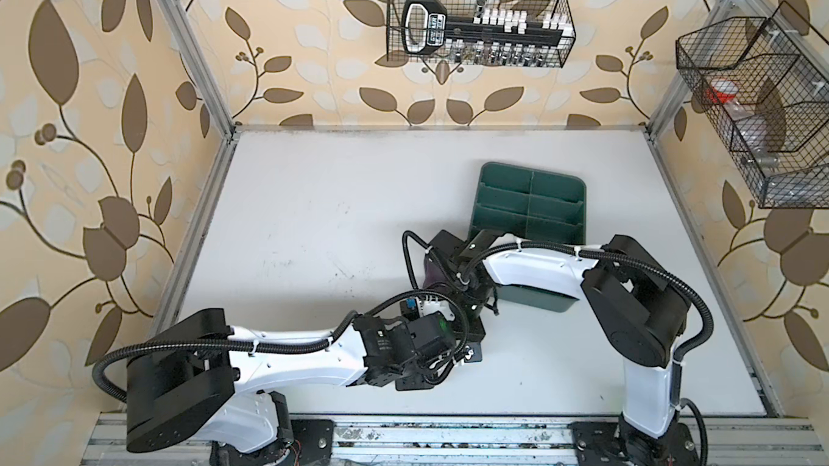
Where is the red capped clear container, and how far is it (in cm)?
(720, 90), 82.1 cm
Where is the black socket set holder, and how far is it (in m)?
(494, 36), 0.846 m
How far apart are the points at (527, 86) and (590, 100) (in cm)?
18.4
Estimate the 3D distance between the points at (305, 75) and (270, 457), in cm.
82.0
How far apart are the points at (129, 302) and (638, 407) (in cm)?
89.5
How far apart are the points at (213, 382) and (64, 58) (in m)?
0.614
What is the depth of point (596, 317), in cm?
52.3
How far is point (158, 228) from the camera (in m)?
0.963
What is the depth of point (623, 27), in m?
1.026
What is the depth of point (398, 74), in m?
1.128
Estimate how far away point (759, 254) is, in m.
0.897
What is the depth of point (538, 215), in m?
0.977
